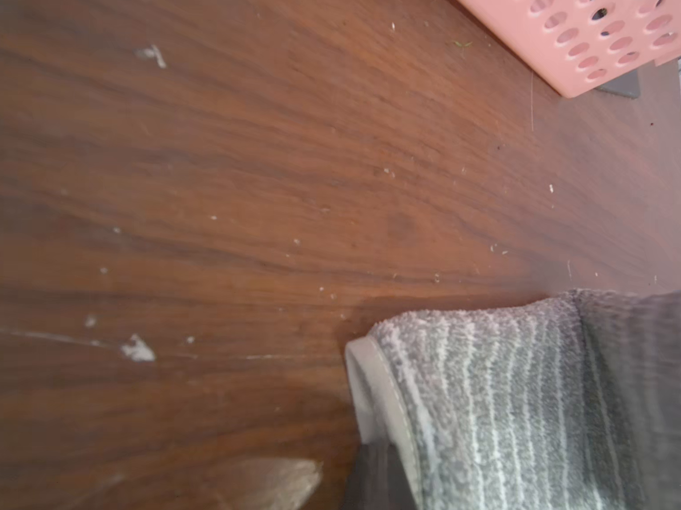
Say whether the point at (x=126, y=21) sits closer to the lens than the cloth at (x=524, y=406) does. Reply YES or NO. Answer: YES
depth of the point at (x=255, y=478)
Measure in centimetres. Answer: 8.1 cm
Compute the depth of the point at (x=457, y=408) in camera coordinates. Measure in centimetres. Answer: 9.7 cm
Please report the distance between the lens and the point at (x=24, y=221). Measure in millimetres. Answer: 69 mm
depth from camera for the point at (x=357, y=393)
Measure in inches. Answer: 3.7 in
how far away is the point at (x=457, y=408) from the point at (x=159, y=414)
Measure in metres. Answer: 0.087 m
